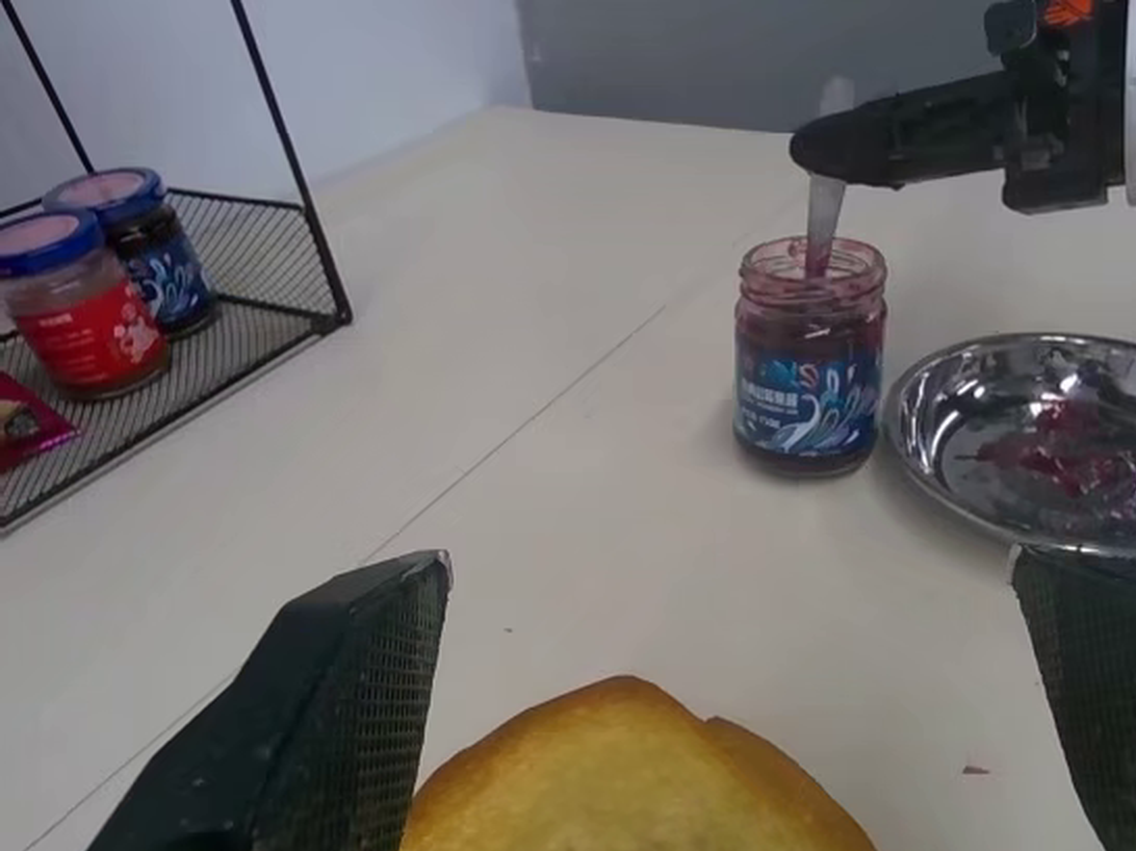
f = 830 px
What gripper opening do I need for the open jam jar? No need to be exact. 5 centimeters.
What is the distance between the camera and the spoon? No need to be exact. 28 centimeters.
